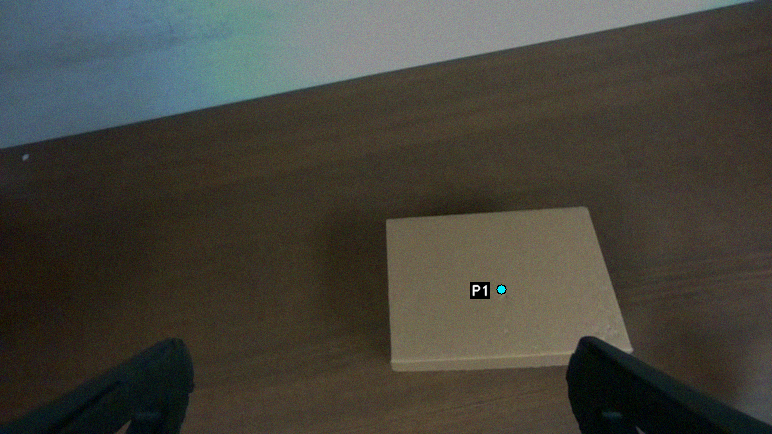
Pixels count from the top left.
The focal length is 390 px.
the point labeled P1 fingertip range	274 mm
